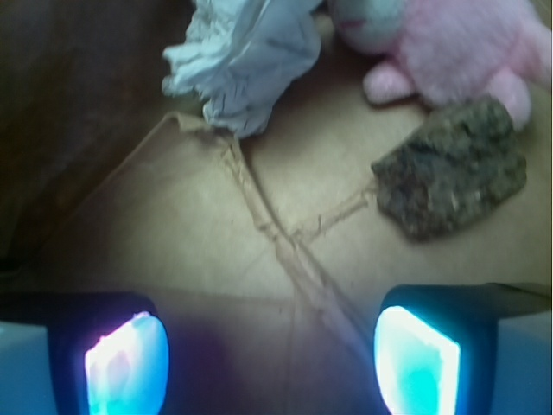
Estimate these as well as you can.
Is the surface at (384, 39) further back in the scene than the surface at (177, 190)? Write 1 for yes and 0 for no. 0
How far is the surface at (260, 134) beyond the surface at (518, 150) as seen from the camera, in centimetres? about 4.1 centimetres
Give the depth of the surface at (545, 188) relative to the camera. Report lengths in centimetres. about 8.1 centimetres
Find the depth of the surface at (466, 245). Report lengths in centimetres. about 8.3 centimetres
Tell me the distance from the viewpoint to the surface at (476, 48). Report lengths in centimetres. about 6.7 centimetres
